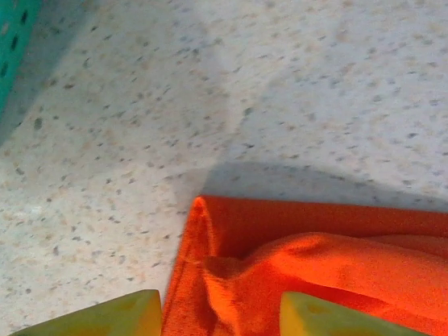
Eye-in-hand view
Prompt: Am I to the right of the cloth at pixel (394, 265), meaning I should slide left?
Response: no

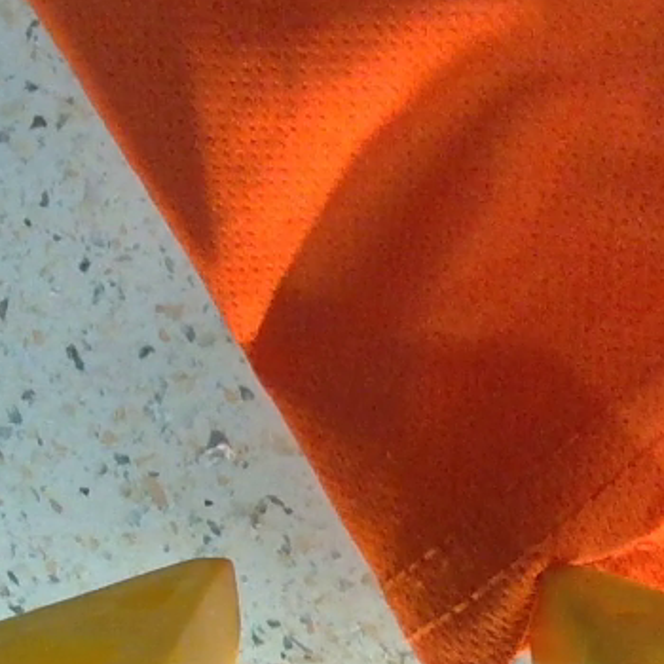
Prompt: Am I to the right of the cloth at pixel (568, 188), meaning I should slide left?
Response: no

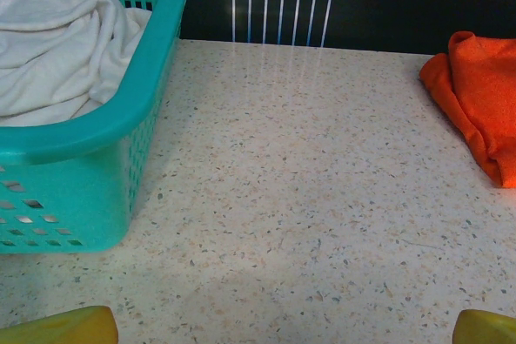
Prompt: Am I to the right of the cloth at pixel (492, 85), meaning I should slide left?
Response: no

